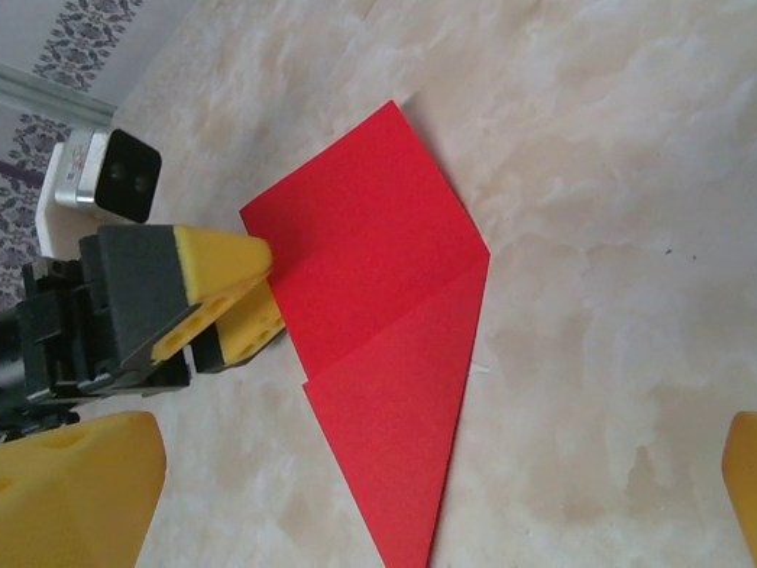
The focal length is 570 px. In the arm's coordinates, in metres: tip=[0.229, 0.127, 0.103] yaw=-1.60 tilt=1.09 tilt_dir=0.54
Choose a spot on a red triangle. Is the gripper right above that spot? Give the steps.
Red triangle: at (388, 402)
Where the gripper would land: (695, 446)
Offset right in the image ≈ -0.115 m
Offset up in the image ≈ 0.020 m
Image right, in the arm's axes = (cos(yaw), sin(yaw)) = (cos(-1.60), sin(-1.60)) = (-0.029, -1.000)
Image up, in the arm's axes = (-sin(yaw), cos(yaw)) = (1.000, -0.029)
Move = offset right × image right + offset up × image up = -0.115 × (-0.029, -1.000) + 0.020 × (1.000, -0.029) = (0.023, 0.114) m
Goal = tip + move = (0.229, 0.127) + (0.023, 0.114) = (0.252, 0.241) m
Distance to move = √(0.023² + 0.114²) = 0.116 m
Lined up (within 0.02 m)? 0.116 ≥ 0.02, so no
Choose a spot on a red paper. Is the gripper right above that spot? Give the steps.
Red paper: at (381, 257)
Where the gripper would land: (695, 446)
Offset right in the image ≈ -0.117 m
Offset up in the image ≈ 0.082 m
Image right, in the arm's axes = (cos(yaw), sin(yaw)) = (cos(-1.60), sin(-1.60)) = (-0.029, -1.000)
Image up, in the arm's axes = (-sin(yaw), cos(yaw)) = (1.000, -0.029)
Move = offset right × image right + offset up × image up = -0.117 × (-0.029, -1.000) + 0.082 × (1.000, -0.029) = (0.085, 0.115) m
Goal = tip + move = (0.229, 0.127) + (0.085, 0.115) = (0.314, 0.242) m
Distance to move = √(0.085² + 0.115²) = 0.143 m
Lined up (within 0.02 m)? 0.143 ≥ 0.02, so no
